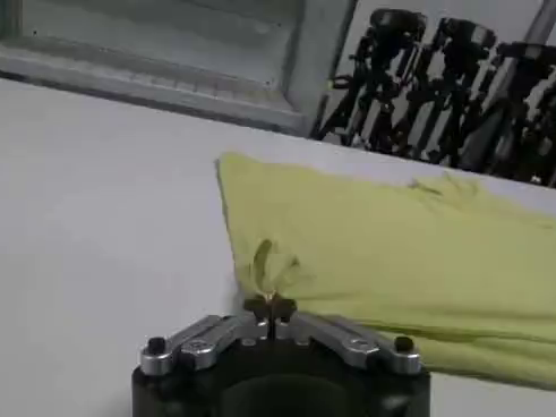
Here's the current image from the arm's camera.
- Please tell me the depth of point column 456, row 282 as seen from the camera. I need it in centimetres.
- 32.6 centimetres
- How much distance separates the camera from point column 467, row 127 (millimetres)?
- 1508 millimetres
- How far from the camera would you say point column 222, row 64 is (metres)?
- 1.307 metres
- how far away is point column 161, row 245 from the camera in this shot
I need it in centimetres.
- 26.6 centimetres
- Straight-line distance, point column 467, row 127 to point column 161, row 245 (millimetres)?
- 1521 millimetres
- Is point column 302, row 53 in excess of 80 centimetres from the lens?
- yes
